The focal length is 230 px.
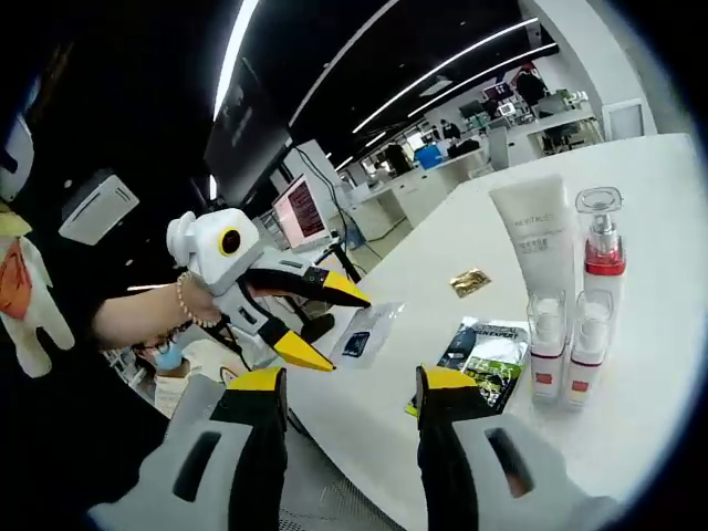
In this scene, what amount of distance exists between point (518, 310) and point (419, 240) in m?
0.483

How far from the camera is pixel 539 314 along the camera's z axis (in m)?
0.109

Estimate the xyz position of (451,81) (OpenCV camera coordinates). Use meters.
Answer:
(2.393, -4.387, 3.845)

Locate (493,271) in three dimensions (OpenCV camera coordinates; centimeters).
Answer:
(25.7, 0.9, 36.4)

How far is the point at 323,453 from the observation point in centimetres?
23.8

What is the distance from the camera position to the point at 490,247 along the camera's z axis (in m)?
0.435

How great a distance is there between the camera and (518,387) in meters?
0.170

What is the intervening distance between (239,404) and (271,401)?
13 millimetres

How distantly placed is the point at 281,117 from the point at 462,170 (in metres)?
2.598

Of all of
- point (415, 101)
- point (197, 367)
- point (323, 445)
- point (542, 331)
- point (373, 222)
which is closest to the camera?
point (542, 331)

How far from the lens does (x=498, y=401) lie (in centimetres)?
17.2

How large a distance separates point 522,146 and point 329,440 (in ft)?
8.089

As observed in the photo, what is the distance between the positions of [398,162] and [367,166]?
1.112 metres

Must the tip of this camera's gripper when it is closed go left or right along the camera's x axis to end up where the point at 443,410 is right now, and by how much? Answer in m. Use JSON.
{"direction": "right", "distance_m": 0.019}

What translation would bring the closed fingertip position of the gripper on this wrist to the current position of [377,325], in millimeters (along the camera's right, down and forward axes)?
(10, -9, 49)

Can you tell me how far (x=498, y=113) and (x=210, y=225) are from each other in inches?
212.44

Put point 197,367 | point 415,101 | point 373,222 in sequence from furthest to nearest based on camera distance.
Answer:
point 415,101
point 373,222
point 197,367

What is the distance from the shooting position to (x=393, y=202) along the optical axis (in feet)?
12.706

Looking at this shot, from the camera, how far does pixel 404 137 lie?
16.396 ft

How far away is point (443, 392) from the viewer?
0.239 ft

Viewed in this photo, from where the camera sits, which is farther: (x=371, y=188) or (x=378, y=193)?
(x=371, y=188)

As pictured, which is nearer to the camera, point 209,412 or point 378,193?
point 209,412

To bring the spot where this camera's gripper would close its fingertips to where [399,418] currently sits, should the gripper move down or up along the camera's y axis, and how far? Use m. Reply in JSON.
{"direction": "down", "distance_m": 0.126}

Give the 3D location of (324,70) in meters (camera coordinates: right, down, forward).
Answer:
(-0.357, -2.693, 2.356)

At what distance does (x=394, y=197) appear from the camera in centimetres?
381.4

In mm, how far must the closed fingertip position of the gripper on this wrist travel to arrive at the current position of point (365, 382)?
230

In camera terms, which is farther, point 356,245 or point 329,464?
point 356,245
